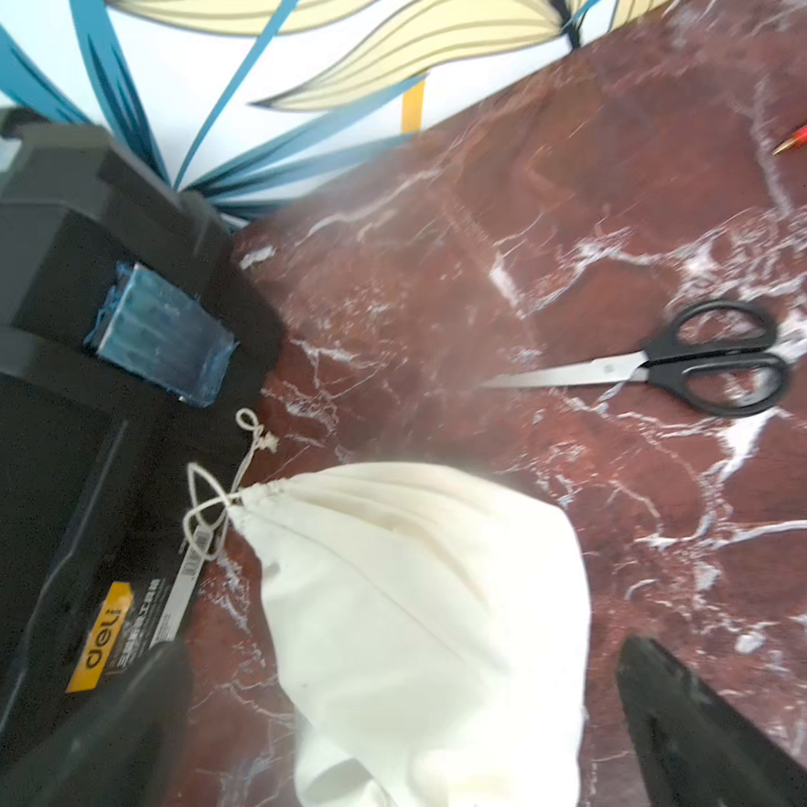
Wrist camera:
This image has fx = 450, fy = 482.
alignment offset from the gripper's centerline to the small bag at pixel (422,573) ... 0.8 centimeters to the right; 4.8 centimeters down.
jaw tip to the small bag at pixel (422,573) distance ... 8.3 centimeters.
